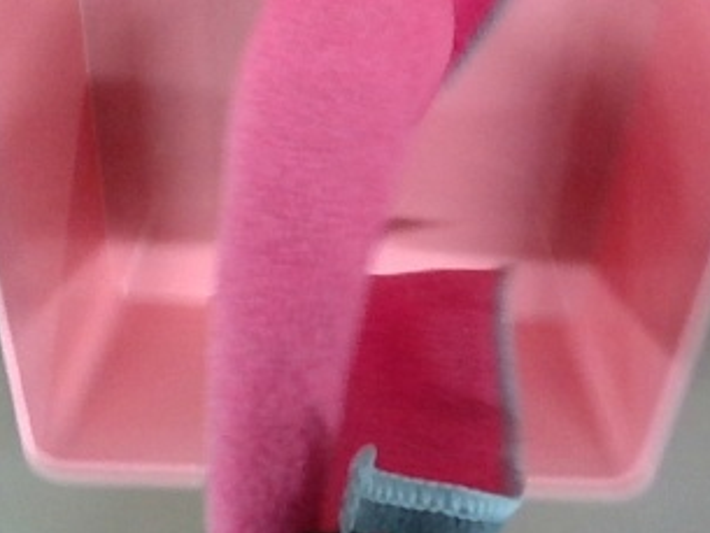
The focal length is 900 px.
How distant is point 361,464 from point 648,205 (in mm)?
222

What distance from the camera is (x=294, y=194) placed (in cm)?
18.8

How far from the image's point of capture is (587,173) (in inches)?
15.03

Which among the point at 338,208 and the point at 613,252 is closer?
the point at 338,208

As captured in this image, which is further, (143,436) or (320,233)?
(143,436)

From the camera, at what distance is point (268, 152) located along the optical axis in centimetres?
19.3

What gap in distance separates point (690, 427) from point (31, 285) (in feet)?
1.111

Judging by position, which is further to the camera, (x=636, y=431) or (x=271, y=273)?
(x=636, y=431)

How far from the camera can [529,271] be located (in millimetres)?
411

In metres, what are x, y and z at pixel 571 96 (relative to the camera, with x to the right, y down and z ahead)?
(0.088, -0.069, 0.361)

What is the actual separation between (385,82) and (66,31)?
166 mm

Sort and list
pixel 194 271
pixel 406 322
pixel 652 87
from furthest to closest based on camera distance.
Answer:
pixel 194 271
pixel 652 87
pixel 406 322

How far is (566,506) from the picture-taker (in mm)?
509

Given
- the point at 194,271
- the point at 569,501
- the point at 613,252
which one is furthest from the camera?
the point at 569,501

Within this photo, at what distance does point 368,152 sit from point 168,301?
24.0cm

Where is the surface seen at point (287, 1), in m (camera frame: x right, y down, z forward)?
(-0.016, -0.065, 0.223)

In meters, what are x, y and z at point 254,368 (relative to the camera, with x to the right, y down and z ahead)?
(-0.019, 0.019, 0.172)

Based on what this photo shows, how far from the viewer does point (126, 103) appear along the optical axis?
36.5 cm

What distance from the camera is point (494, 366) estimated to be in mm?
200

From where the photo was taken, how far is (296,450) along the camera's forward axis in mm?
166

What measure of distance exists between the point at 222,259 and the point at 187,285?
0.770 feet

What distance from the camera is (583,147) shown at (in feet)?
1.228

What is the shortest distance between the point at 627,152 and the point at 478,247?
0.078 meters
